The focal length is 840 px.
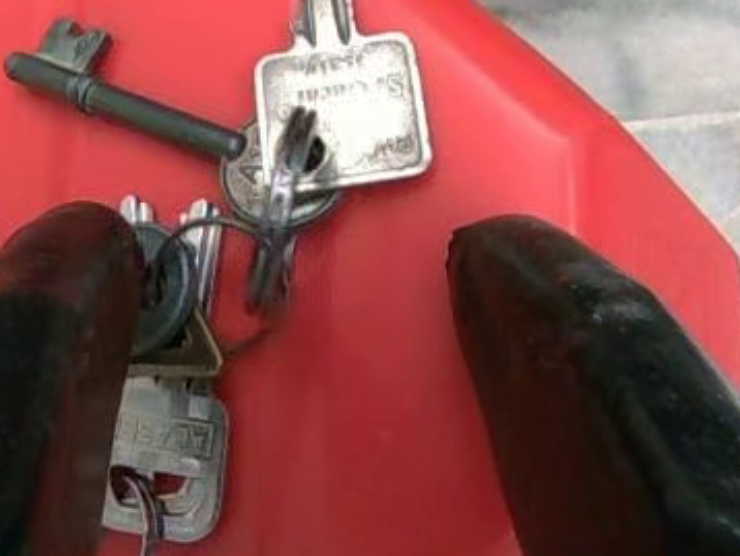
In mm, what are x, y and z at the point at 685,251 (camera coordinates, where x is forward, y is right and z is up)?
(127, 45, 4)

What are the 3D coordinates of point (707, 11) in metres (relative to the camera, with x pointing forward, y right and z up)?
(0.552, 0.215, 0.172)

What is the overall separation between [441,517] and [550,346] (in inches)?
1.50

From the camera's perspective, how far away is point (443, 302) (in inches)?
4.32

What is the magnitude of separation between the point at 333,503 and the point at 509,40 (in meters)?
0.067

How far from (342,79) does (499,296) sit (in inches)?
1.72

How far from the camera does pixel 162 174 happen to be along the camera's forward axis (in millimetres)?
126

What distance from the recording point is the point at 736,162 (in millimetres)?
544

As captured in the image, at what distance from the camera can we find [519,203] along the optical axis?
0.359ft

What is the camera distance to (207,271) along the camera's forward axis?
116mm

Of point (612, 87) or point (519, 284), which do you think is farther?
point (612, 87)

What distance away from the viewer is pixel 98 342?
7.8 centimetres

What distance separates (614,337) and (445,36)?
60mm

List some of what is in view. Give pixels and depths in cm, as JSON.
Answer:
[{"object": "keys", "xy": [209, 265], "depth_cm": 11.7}]

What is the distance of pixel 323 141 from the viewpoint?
11.4 cm

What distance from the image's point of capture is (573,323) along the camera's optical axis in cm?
7.4

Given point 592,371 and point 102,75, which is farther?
point 102,75

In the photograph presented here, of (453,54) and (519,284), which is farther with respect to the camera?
(453,54)
